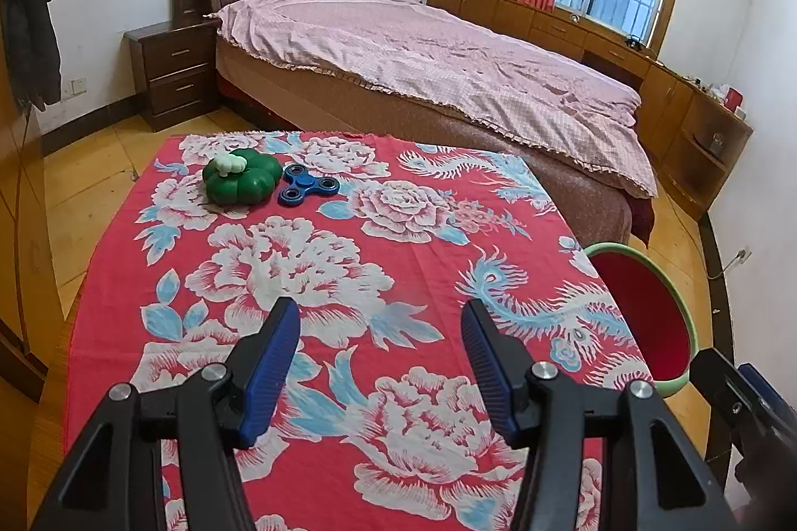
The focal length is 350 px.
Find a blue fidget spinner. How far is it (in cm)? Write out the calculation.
Pixel: (303, 185)
Opposite edges: (290, 184), (335, 194)
Apparent size = √((335 - 290)² + (194 - 184)²) = 46 px
Actual size ≈ 5.4 cm
Distance from the camera = focal length × actual size / apparent size = 350 × 5.4 / 46 = 41.1 cm
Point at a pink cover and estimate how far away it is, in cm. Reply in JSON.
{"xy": [583, 124], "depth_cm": 85.5}
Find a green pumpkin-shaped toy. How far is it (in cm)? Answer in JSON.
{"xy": [243, 175], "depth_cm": 35.2}
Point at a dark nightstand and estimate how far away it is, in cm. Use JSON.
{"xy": [172, 56], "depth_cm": 129.6}
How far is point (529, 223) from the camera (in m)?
0.409
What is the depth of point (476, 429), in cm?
21.2
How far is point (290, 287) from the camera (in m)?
0.288
